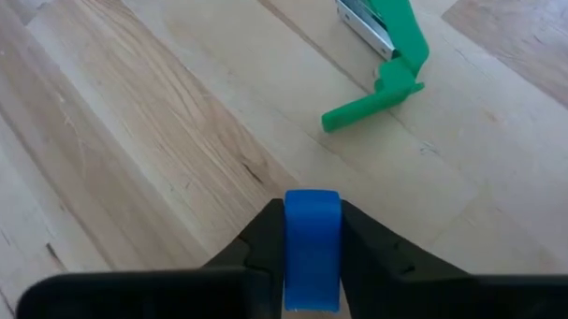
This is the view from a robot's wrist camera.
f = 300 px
**Depth of the spot at pixel (163, 22) from the viewer? A rough figure will do. Reply in plain English.**
The camera is 5 inches from the spot at pixel (163, 22).

**The spot at pixel (296, 82) — depth? A rough figure will do. Reply in plain English.**
Approximately 5 inches.

**I need to know: is the spot at pixel (400, 286) nearer the camera than the spot at pixel (485, 16) is? Answer yes or no.**
yes

**What is the distance between the spot at pixel (485, 16) and the spot at pixel (163, 22), measured point to point? A rough figure will do. Reply in plain English.**
They're about 5 inches apart.

